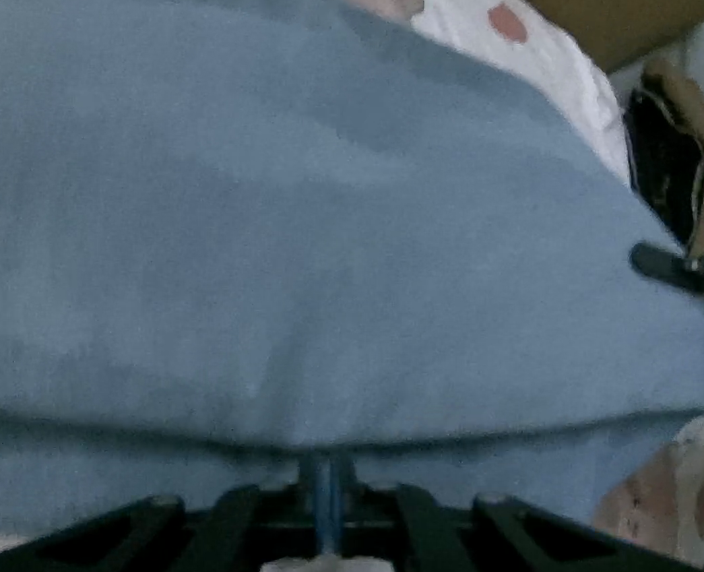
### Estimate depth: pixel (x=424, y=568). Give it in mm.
65 millimeters

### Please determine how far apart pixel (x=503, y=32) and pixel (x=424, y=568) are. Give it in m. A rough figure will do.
0.48 meters

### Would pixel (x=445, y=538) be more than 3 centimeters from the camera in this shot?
yes

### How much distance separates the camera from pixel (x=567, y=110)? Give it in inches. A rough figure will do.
17 inches

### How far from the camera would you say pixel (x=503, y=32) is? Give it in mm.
426 millimeters

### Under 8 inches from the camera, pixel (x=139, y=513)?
yes

